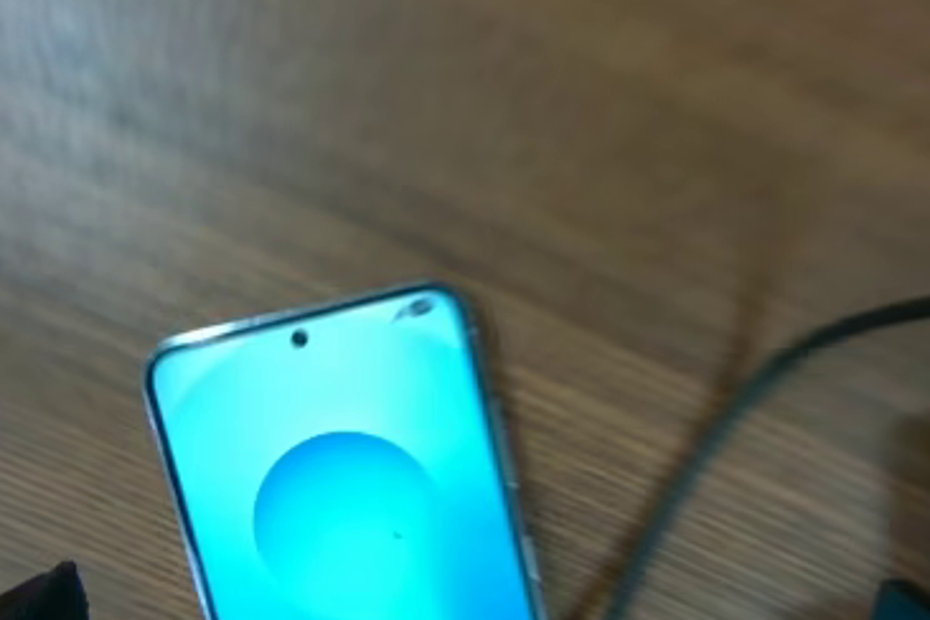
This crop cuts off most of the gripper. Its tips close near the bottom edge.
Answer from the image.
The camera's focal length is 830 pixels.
The left/right gap between the gripper fingers and the phone at (x=321, y=405) measures 3.3 cm to the left.
Depth-wise, along the approach, the phone at (x=321, y=405) lies in front of the fingers by 7.8 cm.
